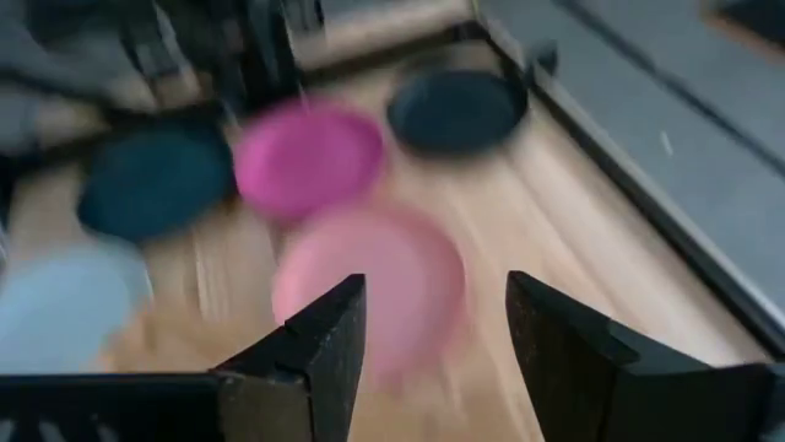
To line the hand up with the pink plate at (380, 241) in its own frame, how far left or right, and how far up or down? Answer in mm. 34 left; 128 down
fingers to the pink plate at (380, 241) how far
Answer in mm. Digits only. 354
